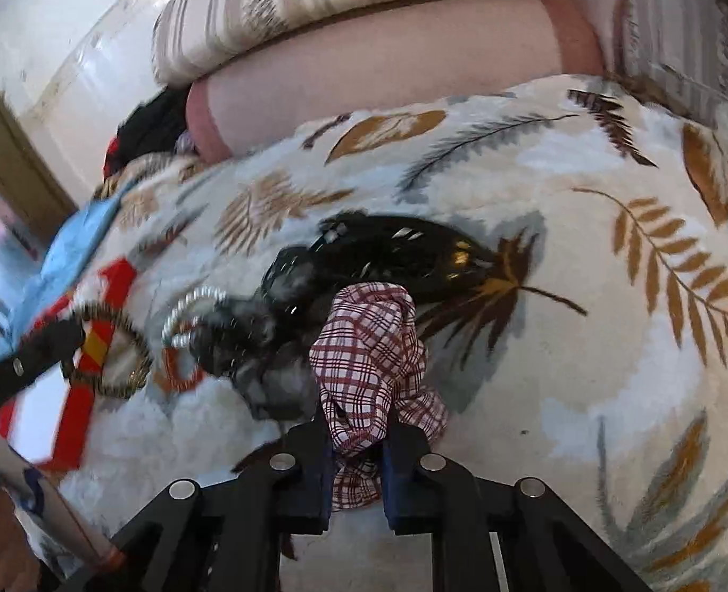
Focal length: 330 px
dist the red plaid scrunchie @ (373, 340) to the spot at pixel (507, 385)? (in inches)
3.1 in
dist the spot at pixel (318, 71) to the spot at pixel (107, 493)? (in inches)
23.6 in
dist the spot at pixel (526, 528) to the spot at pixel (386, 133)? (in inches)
15.4 in
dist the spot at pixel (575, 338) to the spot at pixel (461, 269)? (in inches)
2.9 in
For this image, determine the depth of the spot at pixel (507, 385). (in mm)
139 mm
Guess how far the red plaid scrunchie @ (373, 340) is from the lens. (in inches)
4.1 in
